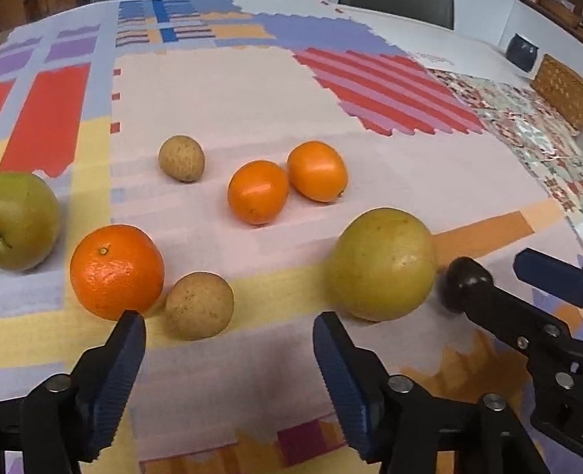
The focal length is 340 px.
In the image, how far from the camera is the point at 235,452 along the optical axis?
0.11m

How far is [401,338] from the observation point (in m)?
0.16

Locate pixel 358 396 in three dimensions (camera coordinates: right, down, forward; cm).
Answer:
(1.8, 3.8, 7.7)

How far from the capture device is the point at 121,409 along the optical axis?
80 mm

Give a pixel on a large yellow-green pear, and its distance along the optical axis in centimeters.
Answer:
[383, 264], 13.2 centimeters

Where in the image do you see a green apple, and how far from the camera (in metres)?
(13,219), 0.108 metres

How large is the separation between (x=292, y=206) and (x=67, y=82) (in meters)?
0.24

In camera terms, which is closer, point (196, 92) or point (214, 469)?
point (214, 469)

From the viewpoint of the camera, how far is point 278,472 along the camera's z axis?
11.0 cm

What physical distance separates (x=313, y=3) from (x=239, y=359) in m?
0.64

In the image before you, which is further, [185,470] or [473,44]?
[473,44]

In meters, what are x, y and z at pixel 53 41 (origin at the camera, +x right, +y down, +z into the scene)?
(-0.291, -0.254, 0.304)

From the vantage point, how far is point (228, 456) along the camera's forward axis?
110 mm

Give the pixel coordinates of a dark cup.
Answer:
[523,52]

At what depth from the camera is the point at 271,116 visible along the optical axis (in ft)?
0.82

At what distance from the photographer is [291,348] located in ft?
0.47

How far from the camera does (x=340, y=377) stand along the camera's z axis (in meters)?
0.09

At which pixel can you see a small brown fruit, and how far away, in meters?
(200,306), 0.124 meters

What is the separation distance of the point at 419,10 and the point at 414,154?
78.4 centimetres

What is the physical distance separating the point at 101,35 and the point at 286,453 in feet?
1.48

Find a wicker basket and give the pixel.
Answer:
(570,91)

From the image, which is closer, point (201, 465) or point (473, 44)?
point (201, 465)
